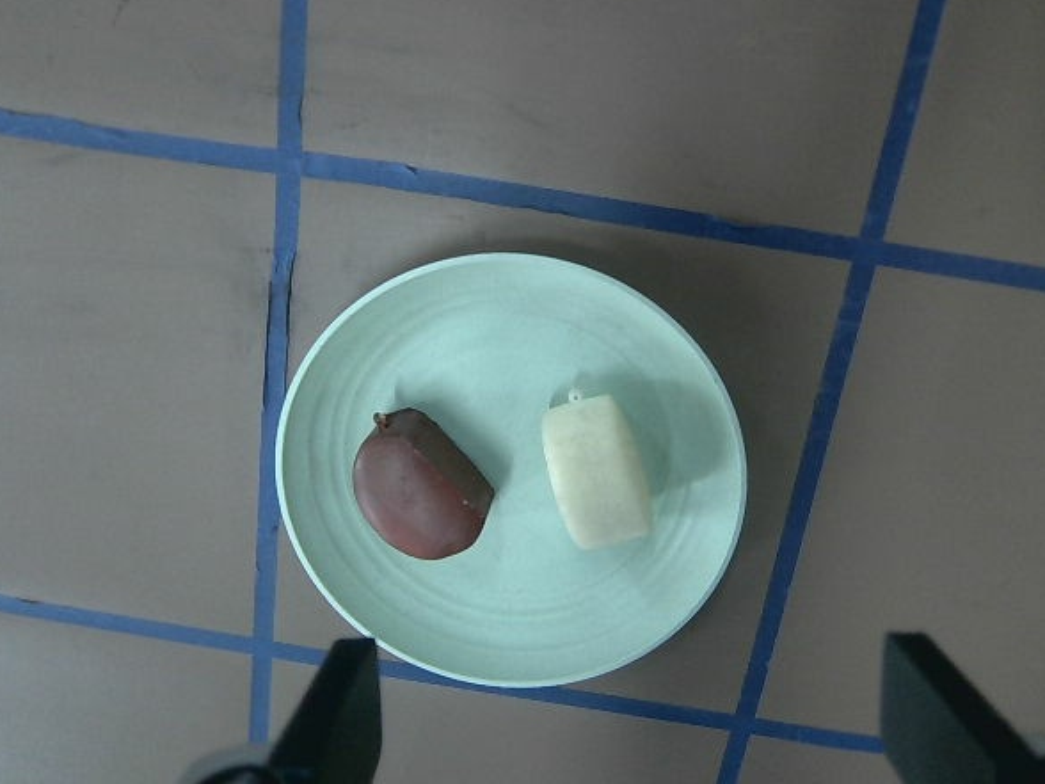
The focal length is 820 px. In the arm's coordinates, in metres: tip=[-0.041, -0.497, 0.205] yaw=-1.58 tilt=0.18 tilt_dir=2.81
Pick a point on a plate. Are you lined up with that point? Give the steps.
Plate: pixel (478, 340)
Going straight down, the gripper lands at: (616, 365)
Offset right in the picture ≈ -0.059 m
Offset up in the picture ≈ 0.010 m
Picture right, in the arm's axes = (cos(yaw), sin(yaw)) = (cos(-1.58), sin(-1.58)) = (-0.009, -1.000)
Picture up, in the arm's axes = (-sin(yaw), cos(yaw)) = (1.000, -0.009)
Move = offset right × picture right + offset up × picture up = -0.059 × (-0.009, -1.000) + 0.010 × (1.000, -0.009) = (0.011, 0.059) m
Target = tip + move = (-0.041, -0.497) + (0.011, 0.059) = (-0.030, -0.438) m
Length of the move = √(0.011² + 0.059²) = 0.060 m
Lined up (within 0.02 m)? 0.060 ≥ 0.02, so no
